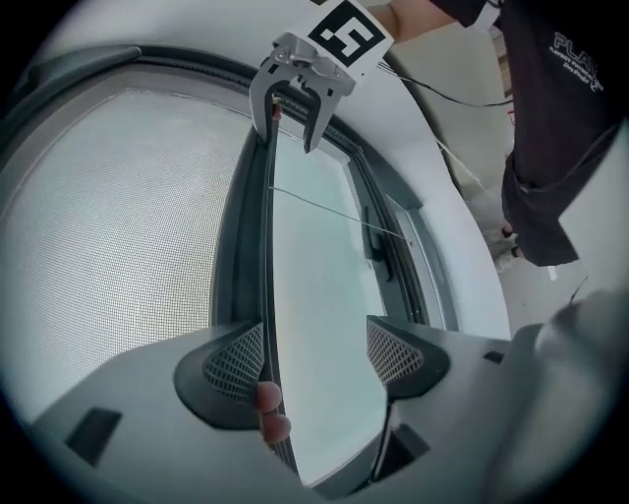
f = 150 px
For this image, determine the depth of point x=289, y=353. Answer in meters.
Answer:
About 0.163 m.
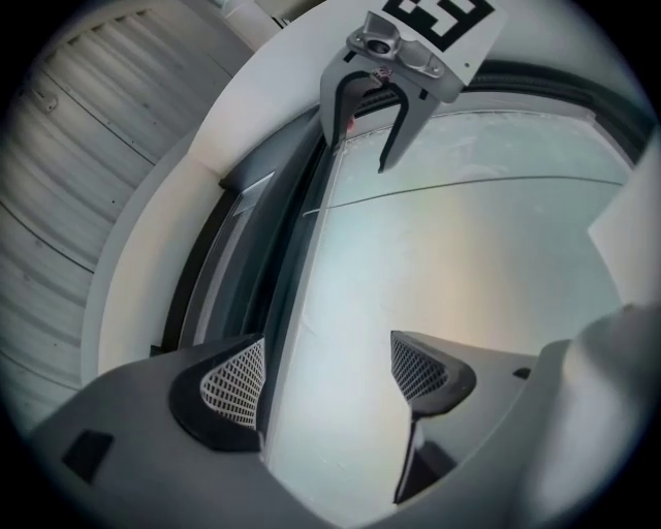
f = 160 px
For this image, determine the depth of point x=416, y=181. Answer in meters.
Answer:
About 0.216 m.
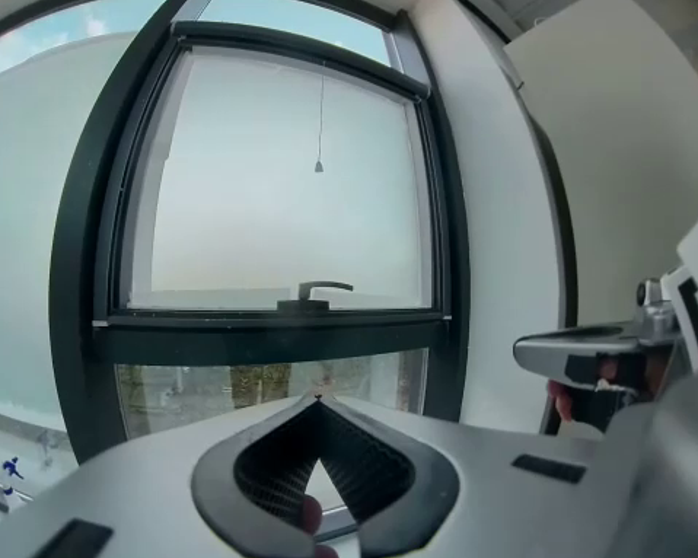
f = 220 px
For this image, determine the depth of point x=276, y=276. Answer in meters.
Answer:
About 0.483 m.
